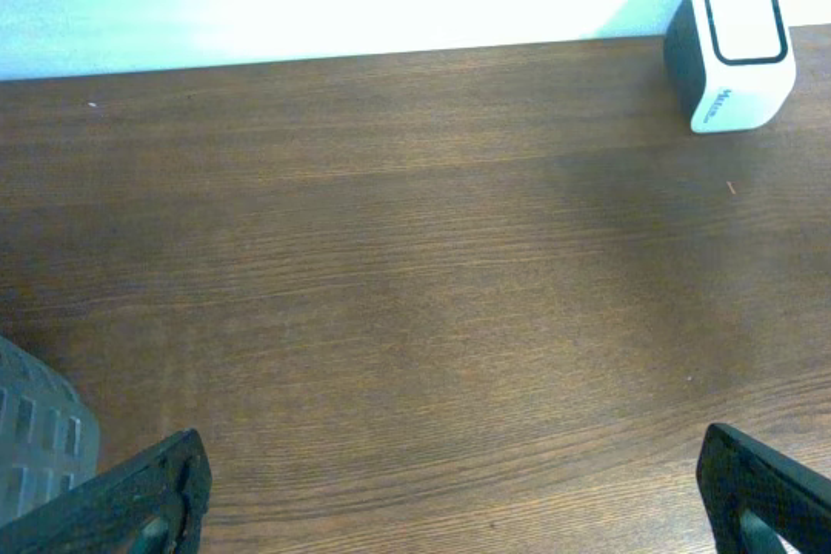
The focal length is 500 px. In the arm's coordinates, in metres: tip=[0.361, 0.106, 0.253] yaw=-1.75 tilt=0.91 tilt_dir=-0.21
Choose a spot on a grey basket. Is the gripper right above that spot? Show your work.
Grey basket: pixel (30, 423)
Where the gripper would land: (435, 503)
Gap right in the picture ≈ -0.214 m
Gap up in the picture ≈ 0.031 m
Picture right, in the arm's axes = (cos(yaw), sin(yaw)) = (cos(-1.75), sin(-1.75)) = (-0.178, -0.984)
Picture up, in the arm's axes = (-sin(yaw), cos(yaw)) = (0.984, -0.178)
Move = gap right * picture right + gap up * picture up = -0.214 * (-0.178, -0.984) + 0.031 * (0.984, -0.178) = (0.069, 0.205) m
Goal = tip + move = (0.361, 0.106) + (0.069, 0.205) = (0.430, 0.311) m
Distance to move = sqrt(0.069^2 + 0.205^2) = 0.216 m
Lined up (within 0.02 m)? 0.216 >= 0.02, so no
